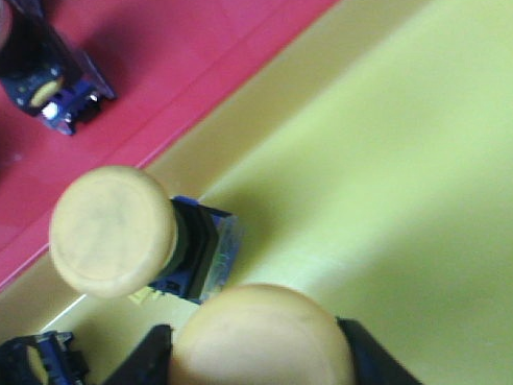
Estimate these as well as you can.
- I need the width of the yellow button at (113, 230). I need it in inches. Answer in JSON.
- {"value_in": 1.5}
